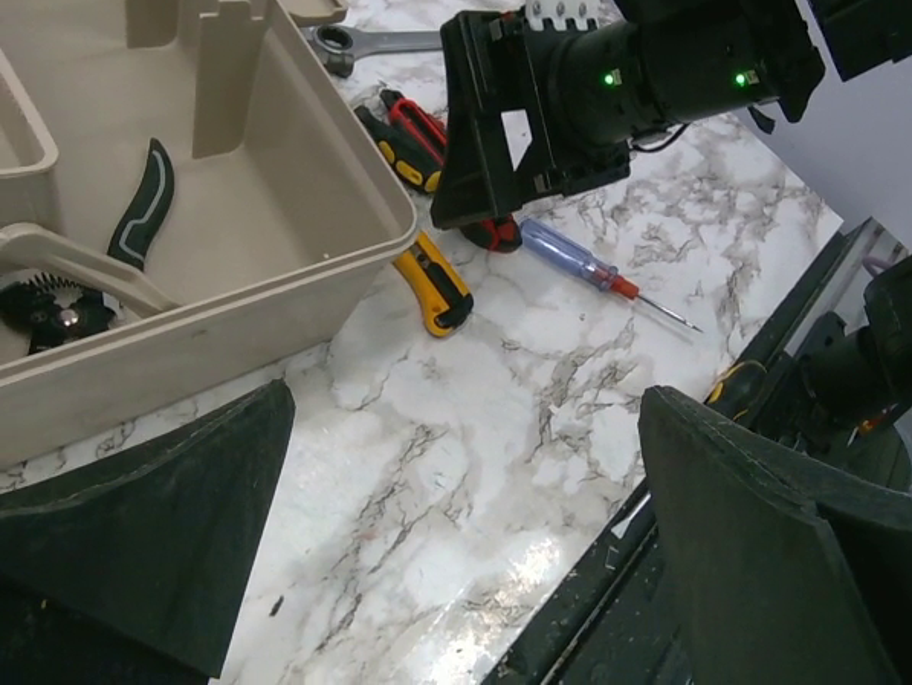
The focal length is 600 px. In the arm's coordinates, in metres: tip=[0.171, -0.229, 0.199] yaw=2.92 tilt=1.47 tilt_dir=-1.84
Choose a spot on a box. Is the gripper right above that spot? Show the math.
Box: at (306, 181)
Going straight down, the gripper lands at: (331, 558)
Error right in the picture ≈ -0.051 m
Error up in the picture ≈ 0.186 m
Picture right, in the arm's axes = (cos(yaw), sin(yaw)) = (cos(2.92), sin(2.92)) = (-0.976, 0.220)
Picture up, in the arm's axes = (-sin(yaw), cos(yaw)) = (-0.220, -0.976)
Move = error right * picture right + error up * picture up = -0.051 * (-0.976, 0.220) + 0.186 * (-0.220, -0.976) = (0.009, -0.193) m
Goal = tip + move = (0.171, -0.229) + (0.009, -0.193) = (0.180, -0.422) m
Length of the move = sqrt(0.009^2 + (-0.193)^2) = 0.193 m
Lined up (within 0.02 m)? 0.193 >= 0.02, so no
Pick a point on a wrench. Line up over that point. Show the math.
Wrench: at (375, 43)
Going straight down, the gripper lands at: (331, 558)
Error right in the picture ≈ -0.025 m (as if seen from straight overhead; perspective puts the point's pixel right of the landing spot)
Error up in the picture ≈ 0.403 m
Picture right, in the arm's axes = (cos(yaw), sin(yaw)) = (cos(2.92), sin(2.92)) = (-0.976, 0.220)
Picture up, in the arm's axes = (-sin(yaw), cos(yaw)) = (-0.220, -0.976)
Move = error right * picture right + error up * picture up = -0.025 * (-0.976, 0.220) + 0.403 * (-0.220, -0.976) = (-0.064, -0.399) m
Goal = tip + move = (0.171, -0.229) + (-0.064, -0.399) = (0.107, -0.628) m
Length of the move = sqrt((-0.064)^2 + (-0.399)^2) = 0.404 m
Lined up to begin with (within 0.02 m)? 0.404 >= 0.02, so no
